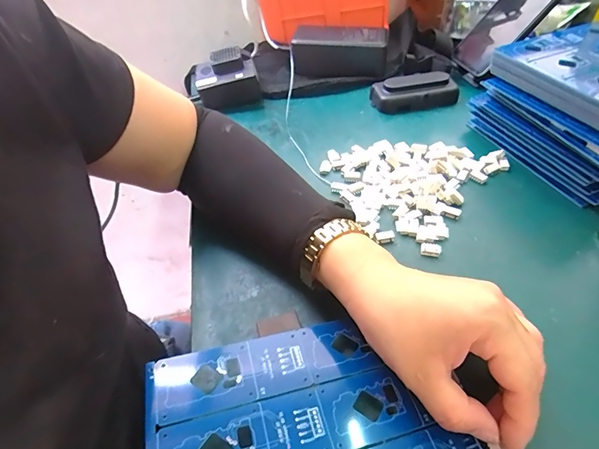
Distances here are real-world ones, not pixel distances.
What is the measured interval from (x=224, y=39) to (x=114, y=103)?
408 mm

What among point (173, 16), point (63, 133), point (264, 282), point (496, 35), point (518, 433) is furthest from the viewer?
point (496, 35)

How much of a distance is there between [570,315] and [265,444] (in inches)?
9.16

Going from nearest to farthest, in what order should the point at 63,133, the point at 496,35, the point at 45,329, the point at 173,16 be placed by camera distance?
1. the point at 45,329
2. the point at 63,133
3. the point at 173,16
4. the point at 496,35

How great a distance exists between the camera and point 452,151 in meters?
0.39

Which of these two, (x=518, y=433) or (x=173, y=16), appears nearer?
(x=518, y=433)

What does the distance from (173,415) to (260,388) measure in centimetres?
4.9

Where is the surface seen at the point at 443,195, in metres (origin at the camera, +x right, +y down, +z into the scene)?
(0.135, -0.028, 0.353)

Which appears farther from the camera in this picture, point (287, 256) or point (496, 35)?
point (496, 35)

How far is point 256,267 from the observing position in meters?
0.33

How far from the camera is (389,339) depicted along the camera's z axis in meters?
0.21

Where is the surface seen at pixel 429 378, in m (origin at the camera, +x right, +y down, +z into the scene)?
(0.069, 0.082, 0.200)

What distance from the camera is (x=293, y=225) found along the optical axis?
0.28 metres

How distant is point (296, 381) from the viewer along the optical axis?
0.23m

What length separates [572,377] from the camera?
24.3cm

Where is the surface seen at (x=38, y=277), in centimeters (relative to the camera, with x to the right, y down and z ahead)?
(-11.2, 2.3, 17.1)

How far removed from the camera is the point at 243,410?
0.720 ft

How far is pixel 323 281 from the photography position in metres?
0.26

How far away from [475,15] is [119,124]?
1.861 ft

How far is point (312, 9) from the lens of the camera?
59.1 centimetres

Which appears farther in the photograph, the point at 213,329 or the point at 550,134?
the point at 550,134

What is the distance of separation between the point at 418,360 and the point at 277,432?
3.42 inches

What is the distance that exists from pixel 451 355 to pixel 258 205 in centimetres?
17.9
